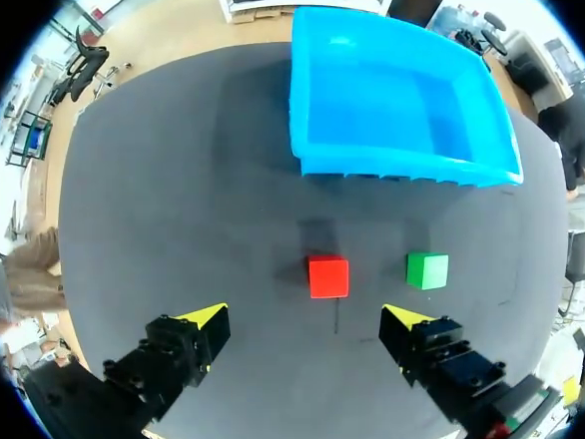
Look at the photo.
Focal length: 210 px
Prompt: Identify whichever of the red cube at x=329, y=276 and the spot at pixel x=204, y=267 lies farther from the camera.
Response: spot at pixel x=204, y=267

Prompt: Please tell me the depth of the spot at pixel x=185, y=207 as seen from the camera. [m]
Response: 0.187

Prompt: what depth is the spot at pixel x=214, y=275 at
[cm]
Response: 18.2

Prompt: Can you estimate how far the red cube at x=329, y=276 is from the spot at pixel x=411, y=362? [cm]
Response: 9.6

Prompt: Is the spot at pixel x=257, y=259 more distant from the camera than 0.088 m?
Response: Yes

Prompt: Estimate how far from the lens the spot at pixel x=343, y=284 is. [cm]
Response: 15.1

